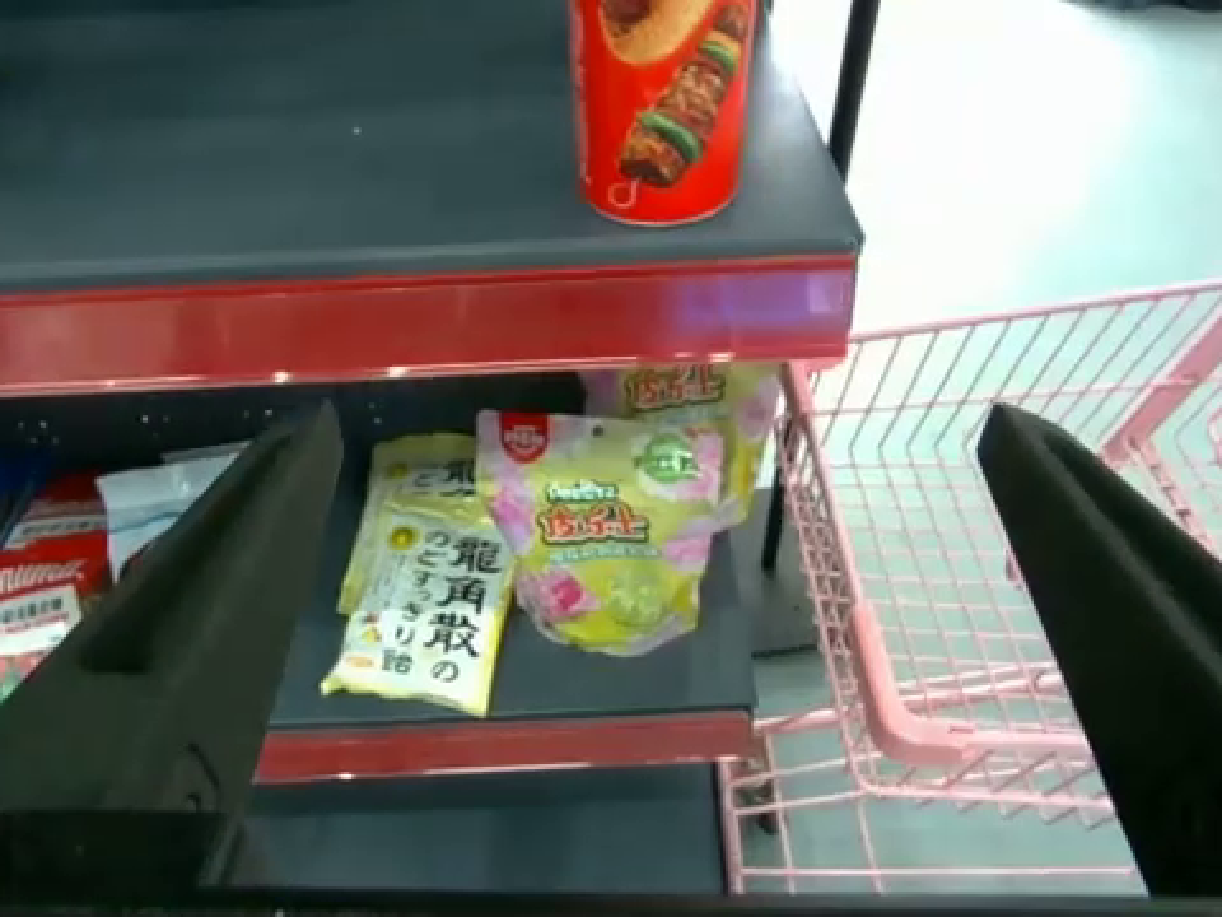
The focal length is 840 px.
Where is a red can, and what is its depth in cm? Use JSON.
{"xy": [658, 103], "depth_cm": 29.1}
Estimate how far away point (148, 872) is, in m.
0.062
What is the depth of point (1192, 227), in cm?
195.5
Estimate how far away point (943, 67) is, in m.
2.462
